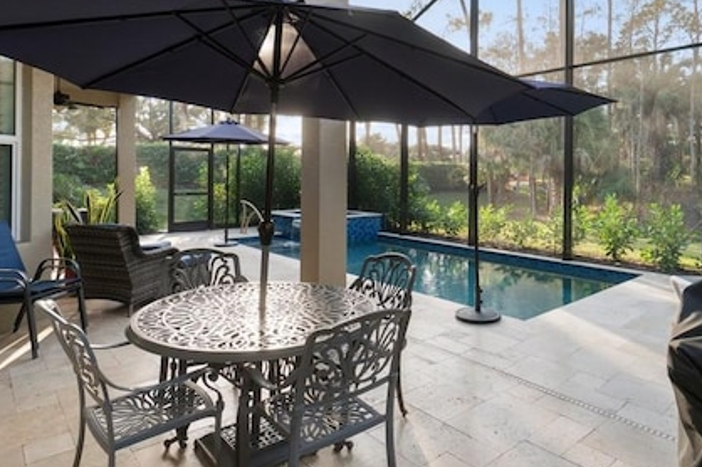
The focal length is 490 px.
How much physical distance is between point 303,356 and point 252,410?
2.47ft

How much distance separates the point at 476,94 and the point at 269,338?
5.76 ft

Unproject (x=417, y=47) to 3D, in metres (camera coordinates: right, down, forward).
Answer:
(0.31, -0.86, 2.16)

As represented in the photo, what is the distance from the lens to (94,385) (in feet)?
7.01

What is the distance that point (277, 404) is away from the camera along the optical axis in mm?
2453

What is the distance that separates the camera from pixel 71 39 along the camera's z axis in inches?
92.7

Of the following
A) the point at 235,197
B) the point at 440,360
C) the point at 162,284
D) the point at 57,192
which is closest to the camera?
the point at 440,360

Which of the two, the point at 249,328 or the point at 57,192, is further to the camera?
the point at 57,192

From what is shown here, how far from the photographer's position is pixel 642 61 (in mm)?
6846

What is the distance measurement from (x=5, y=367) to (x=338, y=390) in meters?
3.20

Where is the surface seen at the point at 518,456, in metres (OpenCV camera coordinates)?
(0.90, 1.17, 2.62)

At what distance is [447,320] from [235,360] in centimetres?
330

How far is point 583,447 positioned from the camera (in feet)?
8.78

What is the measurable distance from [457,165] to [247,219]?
17.7 ft

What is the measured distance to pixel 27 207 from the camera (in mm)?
5157

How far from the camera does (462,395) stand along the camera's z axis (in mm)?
3318

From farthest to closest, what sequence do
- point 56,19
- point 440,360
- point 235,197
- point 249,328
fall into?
1. point 235,197
2. point 440,360
3. point 249,328
4. point 56,19

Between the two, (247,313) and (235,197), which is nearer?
(247,313)

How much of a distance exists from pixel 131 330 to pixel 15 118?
378cm

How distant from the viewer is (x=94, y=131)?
36.9 feet

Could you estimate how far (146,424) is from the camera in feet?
7.30

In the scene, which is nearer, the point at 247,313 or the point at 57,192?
the point at 247,313

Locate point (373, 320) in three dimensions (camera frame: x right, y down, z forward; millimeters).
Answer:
(105, 352, 2070)
